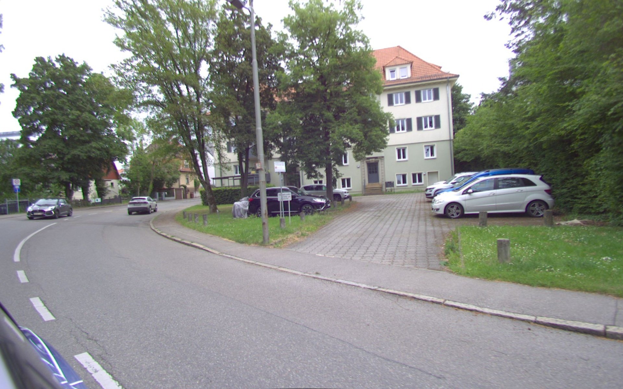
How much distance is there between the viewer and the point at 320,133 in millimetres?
20408

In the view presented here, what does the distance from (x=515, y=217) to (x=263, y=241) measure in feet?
30.7

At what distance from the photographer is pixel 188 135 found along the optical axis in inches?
907

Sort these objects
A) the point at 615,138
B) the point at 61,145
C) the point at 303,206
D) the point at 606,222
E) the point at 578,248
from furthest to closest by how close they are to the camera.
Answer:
1. the point at 61,145
2. the point at 303,206
3. the point at 606,222
4. the point at 615,138
5. the point at 578,248

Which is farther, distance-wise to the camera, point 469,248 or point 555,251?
point 469,248

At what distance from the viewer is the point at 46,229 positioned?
651 inches

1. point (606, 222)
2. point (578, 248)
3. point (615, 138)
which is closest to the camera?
point (578, 248)

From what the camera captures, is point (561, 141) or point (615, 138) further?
point (561, 141)

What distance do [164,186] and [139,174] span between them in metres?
8.81

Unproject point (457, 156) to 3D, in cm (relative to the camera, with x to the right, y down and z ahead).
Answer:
(1483, -356, 3182)

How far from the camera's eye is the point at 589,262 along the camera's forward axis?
532 centimetres

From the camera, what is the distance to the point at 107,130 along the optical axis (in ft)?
124

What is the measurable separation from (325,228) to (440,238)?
5029 mm

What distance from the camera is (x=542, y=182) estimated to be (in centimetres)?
1180

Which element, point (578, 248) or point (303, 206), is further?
point (303, 206)

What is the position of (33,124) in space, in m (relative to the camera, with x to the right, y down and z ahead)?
(-28.91, -7.14, 34.32)

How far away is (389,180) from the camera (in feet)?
116

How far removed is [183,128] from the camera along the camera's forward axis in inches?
869

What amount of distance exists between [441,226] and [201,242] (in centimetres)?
817

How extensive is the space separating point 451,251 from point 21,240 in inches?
585

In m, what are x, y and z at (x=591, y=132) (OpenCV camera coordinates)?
(7.91, -1.66, 8.99)

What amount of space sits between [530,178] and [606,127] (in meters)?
4.17

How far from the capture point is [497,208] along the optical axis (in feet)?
40.1
